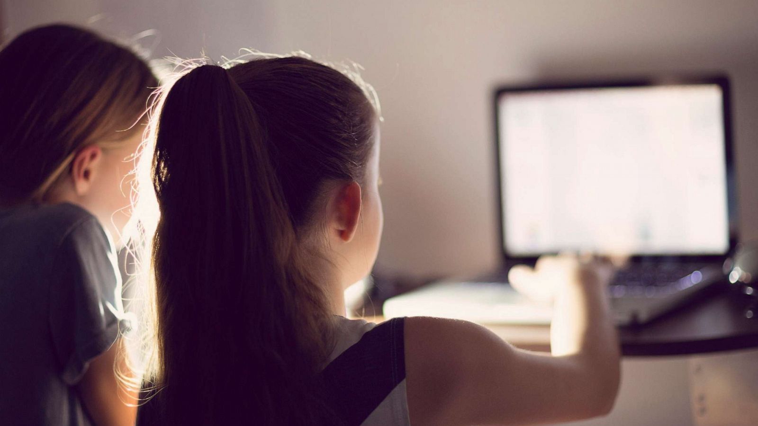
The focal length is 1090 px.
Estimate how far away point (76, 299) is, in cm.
115.2
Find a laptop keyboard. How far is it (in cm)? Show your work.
Location: (655, 279)
Endpoints: (611, 285), (702, 273)
Span in the image = √((702 - 611)² + (285 - 273)²) = 92 px
Real span ≈ 12.4 cm
Depth = focal length · real span / span in the image = 1090 · 12.4 / 92 = 146.9 cm
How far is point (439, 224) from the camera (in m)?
1.79
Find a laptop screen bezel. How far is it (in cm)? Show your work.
Location: (625, 83)
Endpoints: (495, 149), (731, 161)
Span in the image = √((731 - 495)² + (161 - 149)²) = 236 px
Real span ≈ 33.6 cm
Depth = focal length · real span / span in the image = 1090 · 33.6 / 236 = 155.2 cm
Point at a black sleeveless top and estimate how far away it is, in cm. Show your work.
Location: (351, 377)
Endpoints: (137, 422), (403, 368)
Span in the image = √((403 - 137)² + (422 - 368)²) = 271 px
Real span ≈ 25.3 cm
Depth = focal length · real span / span in the image = 1090 · 25.3 / 271 = 101.8 cm
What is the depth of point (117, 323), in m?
1.18
